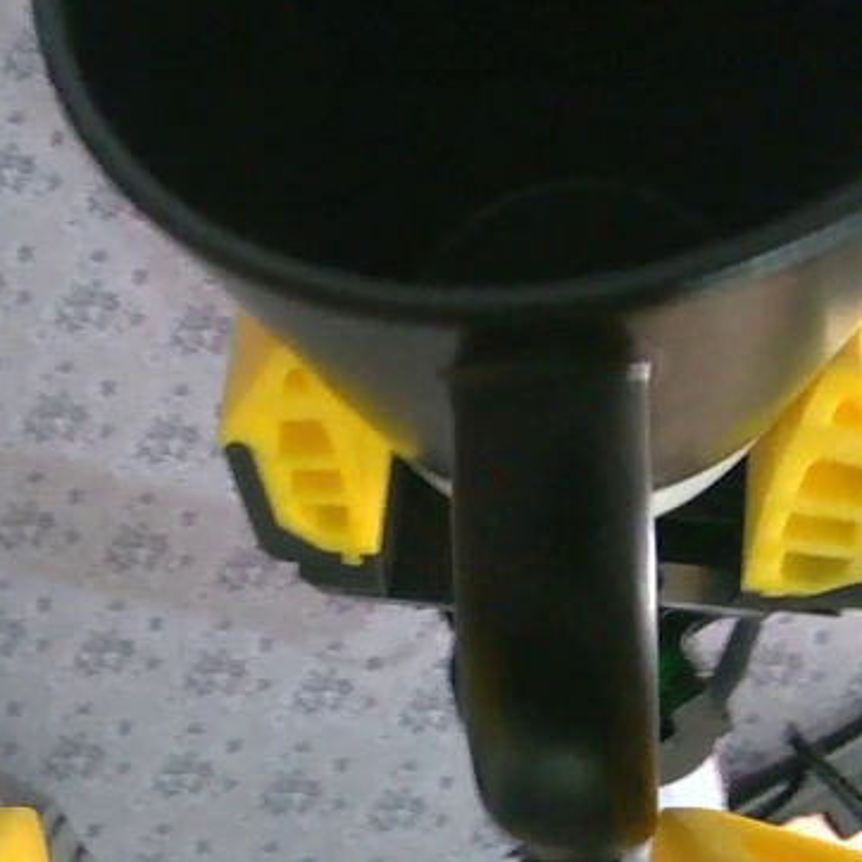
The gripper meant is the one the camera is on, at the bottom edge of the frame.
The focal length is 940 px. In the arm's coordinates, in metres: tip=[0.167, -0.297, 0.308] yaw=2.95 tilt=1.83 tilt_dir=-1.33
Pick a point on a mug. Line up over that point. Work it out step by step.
Mug: pixel (560, 151)
Spot straight below the gripper: left of the picture
Error right in the picture: about -0.063 m (measured parallel to the ground, though from here the point appears right of the landing spot)
Error up in the picture: about 0.054 m
Picture right, in the arm's axes = (cos(yaw), sin(yaw)) = (cos(2.95), sin(2.95)) = (-0.982, 0.190)
Picture up, in the arm's axes = (-sin(yaw), cos(yaw)) = (-0.190, -0.982)
Move = error right * picture right + error up * picture up = -0.063 * (-0.982, 0.190) + 0.054 * (-0.190, -0.982) = (0.052, -0.065) m
Goal = tip + move = (0.167, -0.297) + (0.052, -0.065) = (0.219, -0.362) m
Distance to move = sqrt(0.052^2 + (-0.065)^2) = 0.083 m
Lined up already (within 0.02 m)? 0.083 >= 0.02, so no
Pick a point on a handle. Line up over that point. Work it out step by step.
Handle: pixel (558, 582)
Spot straight below the gripper: left of the picture
Error right in the picture: about -0.016 m (measured parallel to the ground, though from here the point appears right of the landing spot)
Error up in the picture: about -0.024 m
Picture right, in the arm's axes = (cos(yaw), sin(yaw)) = (cos(2.95), sin(2.95)) = (-0.982, 0.190)
Picture up, in the arm's axes = (-sin(yaw), cos(yaw)) = (-0.190, -0.982)
Move = error right * picture right + error up * picture up = -0.016 * (-0.982, 0.190) + (-0.024) * (-0.190, -0.982) = (0.020, 0.021) m
Goal = tip + move = (0.167, -0.297) + (0.020, 0.021) = (0.187, -0.276) m
Distance to move = sqrt(0.020^2 + 0.021^2) = 0.029 m
Lined up already (within 0.02 m)? 0.029 >= 0.02, so no
